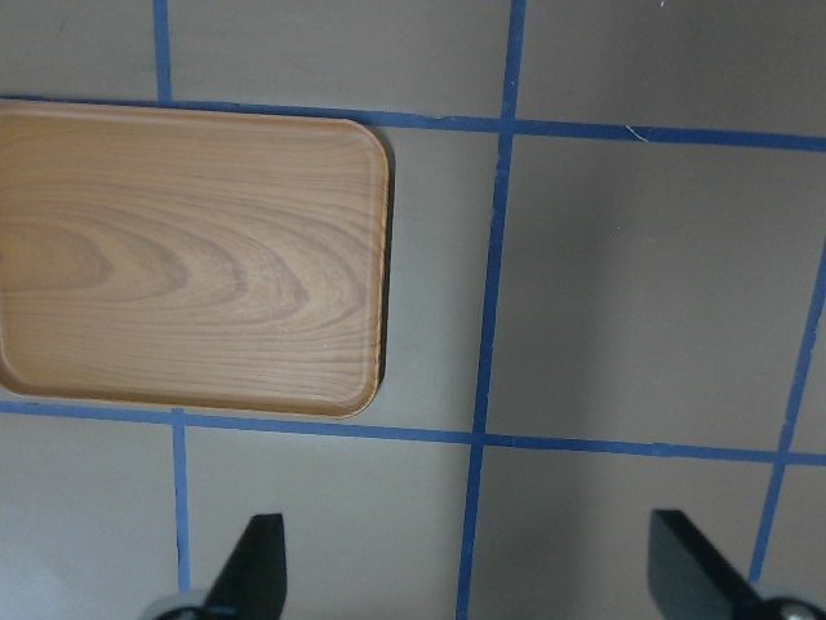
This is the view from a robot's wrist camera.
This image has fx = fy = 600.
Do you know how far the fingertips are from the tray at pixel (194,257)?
Close to 35.6 cm.

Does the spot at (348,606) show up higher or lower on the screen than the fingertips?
In the photo, the spot at (348,606) appears lower than the fingertips.

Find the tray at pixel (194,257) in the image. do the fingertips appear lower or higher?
The fingertips are lower in the image.

